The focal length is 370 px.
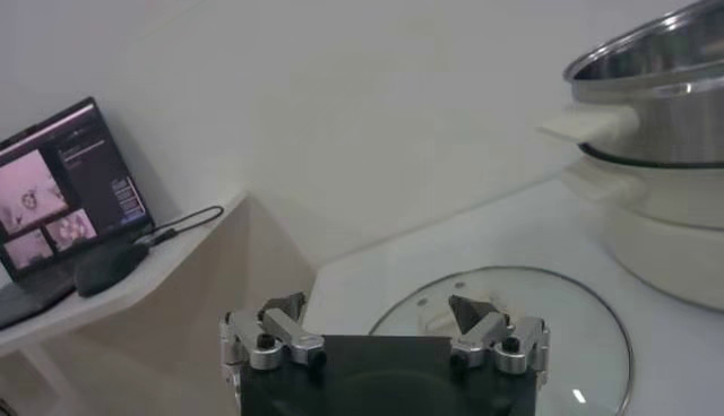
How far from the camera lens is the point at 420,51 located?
60.4cm

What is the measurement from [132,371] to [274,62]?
2.528 ft

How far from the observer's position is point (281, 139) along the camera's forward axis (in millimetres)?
666

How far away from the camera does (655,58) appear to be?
1.323 feet

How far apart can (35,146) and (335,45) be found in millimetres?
569

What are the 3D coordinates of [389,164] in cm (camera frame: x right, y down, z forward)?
(4.7, -8.1, 67.2)

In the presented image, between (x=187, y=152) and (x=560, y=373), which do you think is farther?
(x=187, y=152)

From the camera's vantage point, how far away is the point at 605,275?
0.412 metres

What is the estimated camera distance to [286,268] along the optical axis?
0.756m

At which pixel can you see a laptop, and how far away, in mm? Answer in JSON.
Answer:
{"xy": [67, 185], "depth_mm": 673}

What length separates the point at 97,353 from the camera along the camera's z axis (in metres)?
0.845

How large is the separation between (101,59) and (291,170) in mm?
371

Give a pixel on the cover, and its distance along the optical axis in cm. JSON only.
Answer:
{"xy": [577, 339], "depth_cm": 35.5}

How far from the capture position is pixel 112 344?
0.834 meters

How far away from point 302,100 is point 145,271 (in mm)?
364

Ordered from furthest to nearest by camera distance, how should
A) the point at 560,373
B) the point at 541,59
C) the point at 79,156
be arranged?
the point at 79,156 → the point at 541,59 → the point at 560,373

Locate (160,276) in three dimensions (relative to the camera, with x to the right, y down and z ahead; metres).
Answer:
(-0.235, 0.077, 0.427)

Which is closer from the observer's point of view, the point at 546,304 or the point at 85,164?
the point at 546,304

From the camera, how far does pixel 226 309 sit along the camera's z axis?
79.4 centimetres
